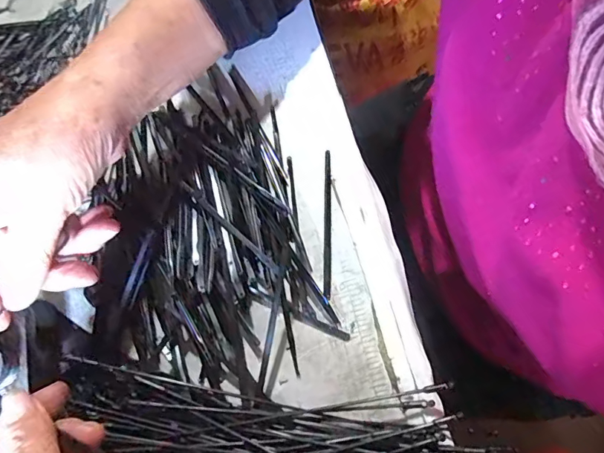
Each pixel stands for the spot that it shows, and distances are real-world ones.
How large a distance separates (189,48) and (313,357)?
0.19 m

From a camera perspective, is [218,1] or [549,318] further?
[218,1]

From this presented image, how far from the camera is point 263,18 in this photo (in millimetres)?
304

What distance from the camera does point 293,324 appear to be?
0.28 metres

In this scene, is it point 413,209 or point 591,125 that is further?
point 413,209

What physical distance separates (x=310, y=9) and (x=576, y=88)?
0.21 m

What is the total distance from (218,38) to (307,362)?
0.663 feet

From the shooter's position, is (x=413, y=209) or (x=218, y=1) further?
(x=413, y=209)

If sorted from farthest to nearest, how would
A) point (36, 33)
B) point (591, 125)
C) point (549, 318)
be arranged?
1. point (36, 33)
2. point (549, 318)
3. point (591, 125)

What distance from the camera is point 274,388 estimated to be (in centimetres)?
26.4

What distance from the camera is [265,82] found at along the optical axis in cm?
33.0

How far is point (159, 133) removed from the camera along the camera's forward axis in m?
0.33

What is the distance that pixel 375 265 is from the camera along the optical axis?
27.7cm

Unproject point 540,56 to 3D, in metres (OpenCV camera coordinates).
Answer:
(0.113, -0.081, 0.208)

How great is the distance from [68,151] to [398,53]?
0.53 meters

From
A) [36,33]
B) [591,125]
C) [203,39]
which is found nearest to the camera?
[591,125]

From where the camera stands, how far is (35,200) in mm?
221

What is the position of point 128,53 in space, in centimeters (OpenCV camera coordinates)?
(-8.8, -8.8, 23.5)

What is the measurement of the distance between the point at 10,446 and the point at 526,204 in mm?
260

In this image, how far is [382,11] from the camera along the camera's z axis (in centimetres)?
58.7

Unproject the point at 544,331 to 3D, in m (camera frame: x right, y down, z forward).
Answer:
(0.122, 0.053, 0.219)

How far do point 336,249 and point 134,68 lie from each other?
0.15 m

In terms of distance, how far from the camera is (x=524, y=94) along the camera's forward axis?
224 millimetres
